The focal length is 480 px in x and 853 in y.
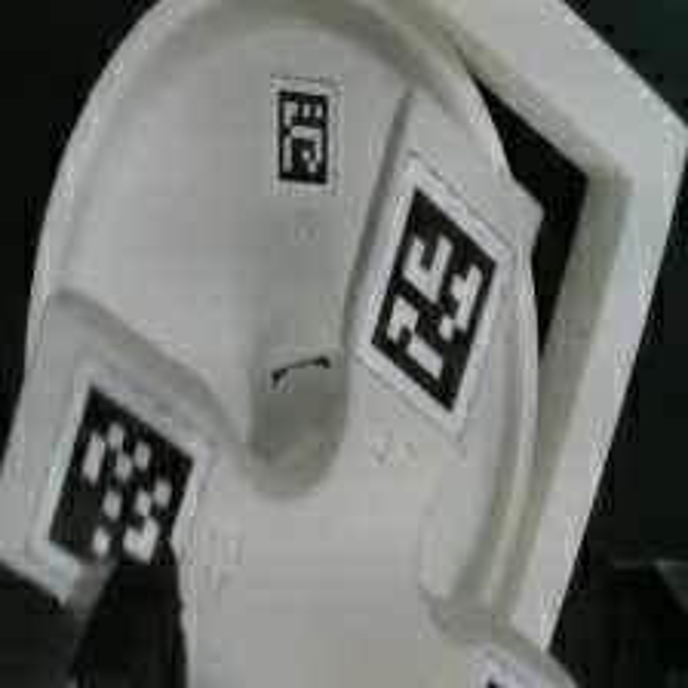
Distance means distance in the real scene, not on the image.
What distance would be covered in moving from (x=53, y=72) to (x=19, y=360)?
6.4 cm

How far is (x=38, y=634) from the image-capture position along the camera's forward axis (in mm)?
203

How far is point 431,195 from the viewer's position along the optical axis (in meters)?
0.096

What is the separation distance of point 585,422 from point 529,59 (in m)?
0.087

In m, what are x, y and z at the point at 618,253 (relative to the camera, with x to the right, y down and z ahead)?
(0.110, -0.019, 0.198)

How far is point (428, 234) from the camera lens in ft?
0.317

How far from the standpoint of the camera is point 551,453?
0.208 m

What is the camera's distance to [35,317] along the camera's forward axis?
17.5cm

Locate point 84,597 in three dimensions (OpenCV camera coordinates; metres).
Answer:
(-0.038, 0.021, 0.070)

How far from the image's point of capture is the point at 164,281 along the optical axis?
0.628ft

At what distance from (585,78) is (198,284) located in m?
0.157

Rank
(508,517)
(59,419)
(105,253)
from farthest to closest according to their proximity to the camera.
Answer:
(508,517), (105,253), (59,419)

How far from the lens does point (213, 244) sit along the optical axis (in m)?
0.193

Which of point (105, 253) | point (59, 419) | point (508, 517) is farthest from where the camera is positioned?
point (508, 517)

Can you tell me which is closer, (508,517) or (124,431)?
(124,431)

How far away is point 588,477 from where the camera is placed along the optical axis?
0.205 metres

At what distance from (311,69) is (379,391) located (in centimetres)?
11.6

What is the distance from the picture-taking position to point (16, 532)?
8.8cm

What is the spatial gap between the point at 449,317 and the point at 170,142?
0.427 ft

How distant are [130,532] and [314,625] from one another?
0.038m

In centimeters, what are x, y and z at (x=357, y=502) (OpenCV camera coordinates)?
(0.2, 1.9, 10.0)

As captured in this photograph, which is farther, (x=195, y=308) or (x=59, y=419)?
(x=195, y=308)
